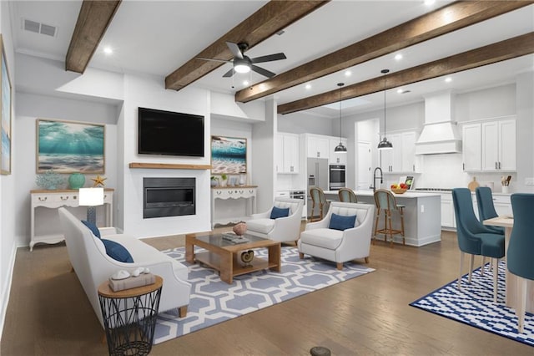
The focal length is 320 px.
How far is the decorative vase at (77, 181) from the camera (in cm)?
564.5
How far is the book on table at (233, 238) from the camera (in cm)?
416.4
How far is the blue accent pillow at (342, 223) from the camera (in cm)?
449.6
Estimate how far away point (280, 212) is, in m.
5.578
